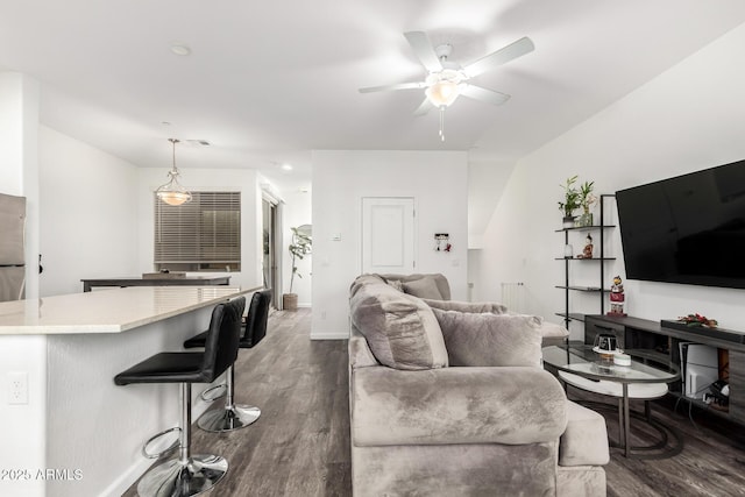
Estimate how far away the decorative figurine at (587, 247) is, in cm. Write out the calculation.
Endpoints: (589, 233), (587, 258)
Physical size ≈ 28.5 cm
Apparent size = √((589 − 587)² + (258 − 233)²) = 25 px
Focal length ≈ 360 px
Depth = focal length × physical size / apparent size = 360 × 28.5 / 25 = 410.4 cm
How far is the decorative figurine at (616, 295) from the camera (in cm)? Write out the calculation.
Endpoints: (617, 275), (616, 315)
Physical size ≈ 39.1 cm
Apparent size = √((617 − 616)² + (315 − 275)²) = 40 px
Depth = focal length × physical size / apparent size = 360 × 39.1 / 40 = 351.9 cm
